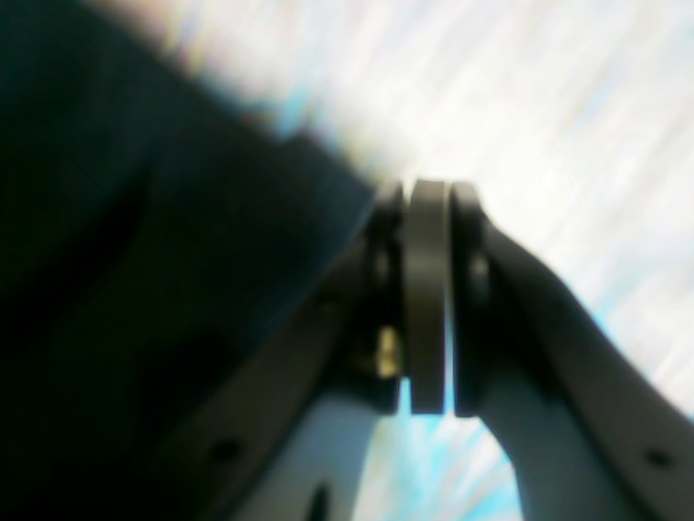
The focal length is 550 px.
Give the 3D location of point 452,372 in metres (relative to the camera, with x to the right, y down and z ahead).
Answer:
(0.019, 0.020, 0.094)

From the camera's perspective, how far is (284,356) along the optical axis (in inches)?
2.95

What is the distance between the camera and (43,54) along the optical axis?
20.2cm

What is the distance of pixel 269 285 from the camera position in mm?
210

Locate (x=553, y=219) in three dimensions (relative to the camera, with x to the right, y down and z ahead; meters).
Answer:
(0.089, -0.018, 0.226)

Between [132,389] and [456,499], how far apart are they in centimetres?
12.3

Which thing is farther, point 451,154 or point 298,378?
point 451,154

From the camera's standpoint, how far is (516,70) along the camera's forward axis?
233 millimetres

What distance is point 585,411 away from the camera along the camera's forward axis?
60mm

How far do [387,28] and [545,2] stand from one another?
0.257 ft

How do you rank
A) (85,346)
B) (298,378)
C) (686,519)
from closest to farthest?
(686,519) → (298,378) → (85,346)

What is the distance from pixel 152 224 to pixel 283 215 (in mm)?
44

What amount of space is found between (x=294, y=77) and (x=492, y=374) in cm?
16.2

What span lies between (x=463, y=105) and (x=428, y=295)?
158mm

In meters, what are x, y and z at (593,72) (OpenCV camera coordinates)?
(0.114, -0.087, 0.239)

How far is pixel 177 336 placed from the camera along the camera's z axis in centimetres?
20.4

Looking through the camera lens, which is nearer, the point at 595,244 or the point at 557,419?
the point at 557,419

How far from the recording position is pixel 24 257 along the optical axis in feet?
0.650

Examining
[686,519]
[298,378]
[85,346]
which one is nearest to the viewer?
[686,519]

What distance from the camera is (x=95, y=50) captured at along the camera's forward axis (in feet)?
0.672

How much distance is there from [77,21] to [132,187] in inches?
2.34

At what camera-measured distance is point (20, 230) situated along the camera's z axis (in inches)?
7.81
